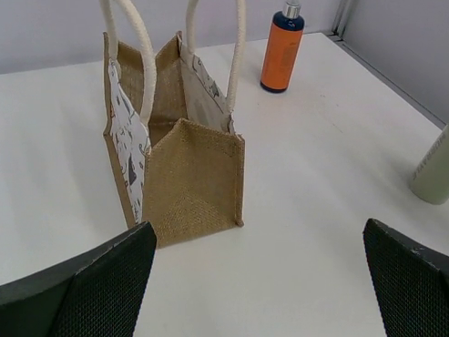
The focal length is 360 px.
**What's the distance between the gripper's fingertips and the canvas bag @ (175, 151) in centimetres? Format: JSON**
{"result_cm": 25.3}

